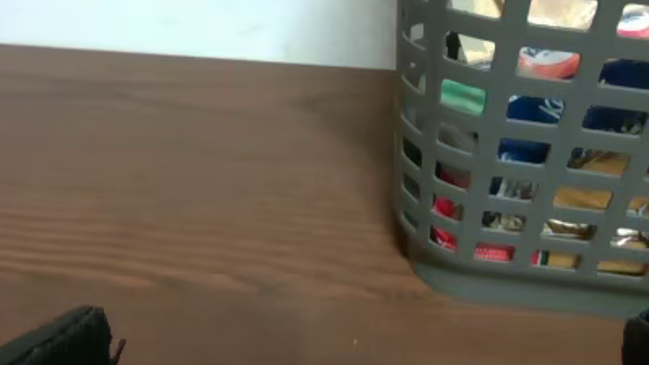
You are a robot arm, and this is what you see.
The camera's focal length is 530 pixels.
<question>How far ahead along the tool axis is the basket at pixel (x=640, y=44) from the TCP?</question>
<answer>0.138 m</answer>
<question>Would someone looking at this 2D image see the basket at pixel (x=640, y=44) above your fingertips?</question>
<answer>Yes</answer>
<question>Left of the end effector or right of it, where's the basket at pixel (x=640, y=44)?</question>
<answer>Right</answer>
